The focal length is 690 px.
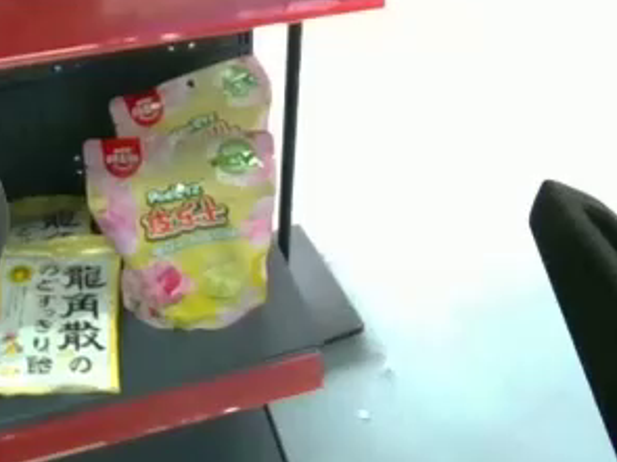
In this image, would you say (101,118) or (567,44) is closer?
(101,118)

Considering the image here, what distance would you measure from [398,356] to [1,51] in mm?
1202

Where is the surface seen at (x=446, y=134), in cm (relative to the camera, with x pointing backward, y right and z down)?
(-190.8, 36.2, -25.9)

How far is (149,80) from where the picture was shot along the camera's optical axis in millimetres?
774

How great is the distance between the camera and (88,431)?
0.633 metres

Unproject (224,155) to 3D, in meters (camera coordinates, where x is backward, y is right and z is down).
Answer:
(-0.604, -0.075, -0.067)

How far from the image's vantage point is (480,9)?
2293 millimetres

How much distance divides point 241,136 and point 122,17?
0.865 ft

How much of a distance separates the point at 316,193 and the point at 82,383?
1.141m

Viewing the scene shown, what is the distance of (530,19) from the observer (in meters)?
2.287

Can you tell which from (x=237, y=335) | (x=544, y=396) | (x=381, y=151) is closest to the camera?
(x=237, y=335)

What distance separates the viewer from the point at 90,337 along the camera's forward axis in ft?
2.140

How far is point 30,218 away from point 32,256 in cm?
7.3

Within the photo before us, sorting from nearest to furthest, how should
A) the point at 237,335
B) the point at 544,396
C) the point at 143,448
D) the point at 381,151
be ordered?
the point at 237,335, the point at 143,448, the point at 544,396, the point at 381,151

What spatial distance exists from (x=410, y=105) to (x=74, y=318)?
1.464 metres

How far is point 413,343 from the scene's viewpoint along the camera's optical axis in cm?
146.3

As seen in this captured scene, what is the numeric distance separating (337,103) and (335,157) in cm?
21.1

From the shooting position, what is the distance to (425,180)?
178.7cm

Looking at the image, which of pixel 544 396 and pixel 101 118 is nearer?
pixel 101 118

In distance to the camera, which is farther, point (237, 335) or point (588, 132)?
point (588, 132)

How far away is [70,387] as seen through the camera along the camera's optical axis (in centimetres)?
62.1

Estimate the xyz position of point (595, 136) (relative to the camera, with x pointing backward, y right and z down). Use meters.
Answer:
(-1.982, 0.767, -0.257)

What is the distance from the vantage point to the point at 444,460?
4.278 feet
